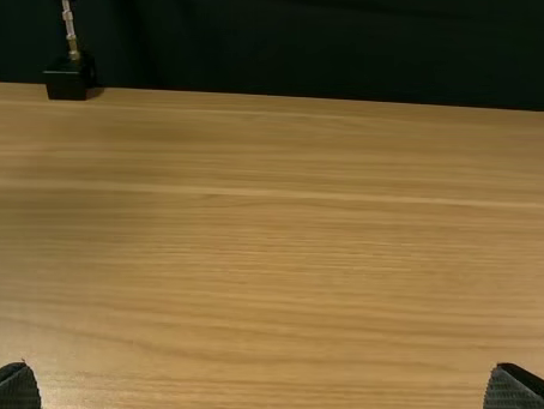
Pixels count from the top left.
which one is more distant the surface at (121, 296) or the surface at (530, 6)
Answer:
The surface at (530, 6) is the more distant one.
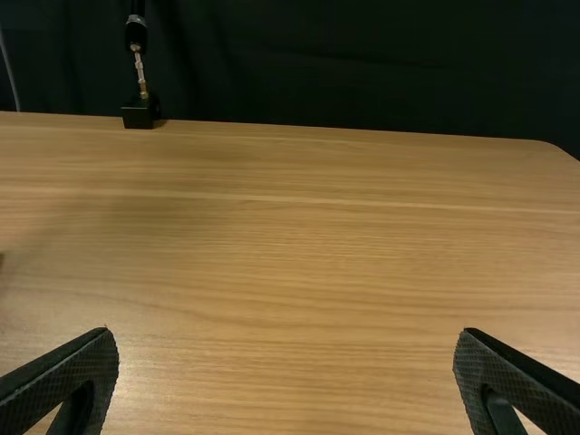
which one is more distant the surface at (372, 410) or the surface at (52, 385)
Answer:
The surface at (372, 410) is the more distant one.
